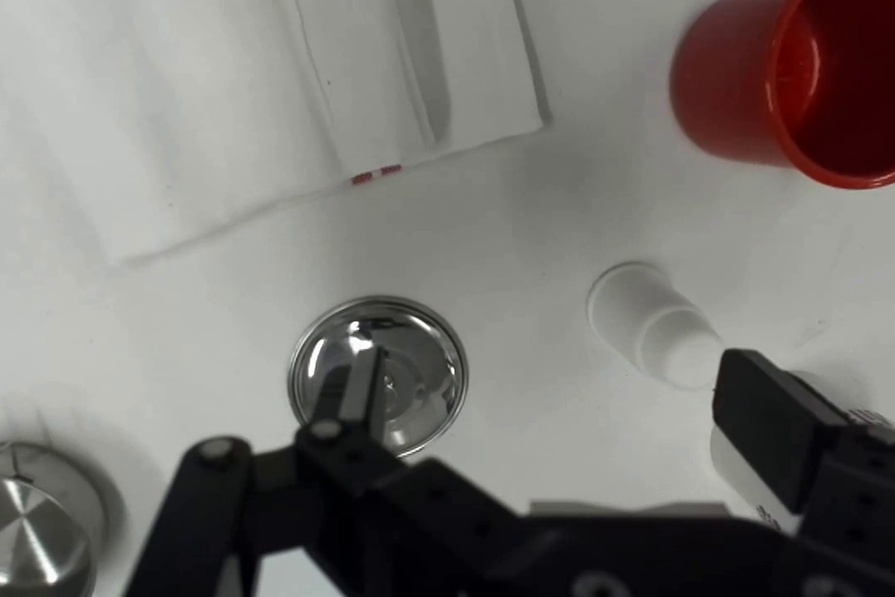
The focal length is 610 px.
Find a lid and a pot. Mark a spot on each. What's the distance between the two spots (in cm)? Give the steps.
Lid: at (424, 357), depth ≈ 31.9 cm
Pot: at (17, 523), depth ≈ 31.5 cm
Offset across the image ≈ 22.6 cm
Depth offset = 31.9 - 31.5 = 0.4 cm
Straight-line distance = √(offset across the image² + depth offset²) = √(22.6² + 0.4²) = 22.6 cm
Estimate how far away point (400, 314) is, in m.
0.311
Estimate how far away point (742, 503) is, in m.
0.379
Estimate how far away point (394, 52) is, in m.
0.263
